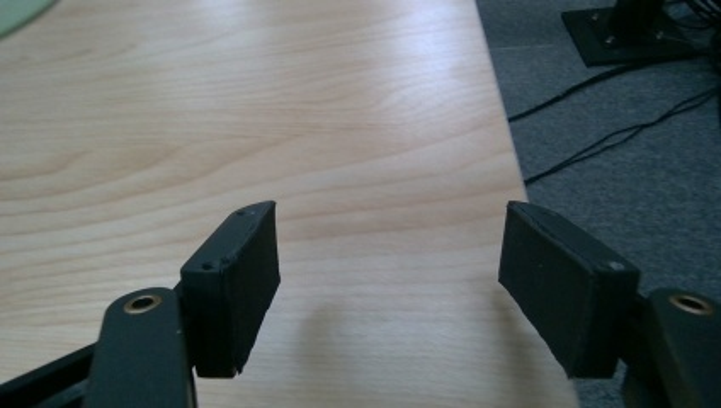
Not the pixel distance, the real one: how far is point x=510, y=328 from point x=36, y=208? Measure in cm. 20.0 centimetres.
I'd like the distance from the camera to point x=592, y=218. Measure in cm. 90.0 centimetres.
How distant is point x=58, y=206 from point x=356, y=31? Measure in cm. 17.1 centimetres.
Figure out the depth difference between point x=36, y=208 and the closer point x=442, y=315
Measure in cm. 5.3 centimetres.
Which of point x=356, y=31 and point x=510, y=328 is at the front, depth-wise? Point x=510, y=328.
Let me know the depth of point x=58, y=206. Measure in cm. 16.3 centimetres.
